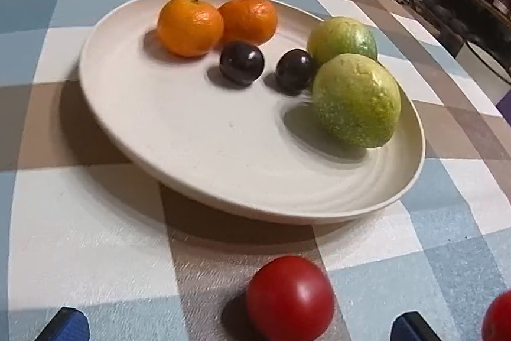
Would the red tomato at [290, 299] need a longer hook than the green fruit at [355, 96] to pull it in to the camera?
no
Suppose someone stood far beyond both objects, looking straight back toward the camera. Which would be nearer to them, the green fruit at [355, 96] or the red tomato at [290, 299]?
the green fruit
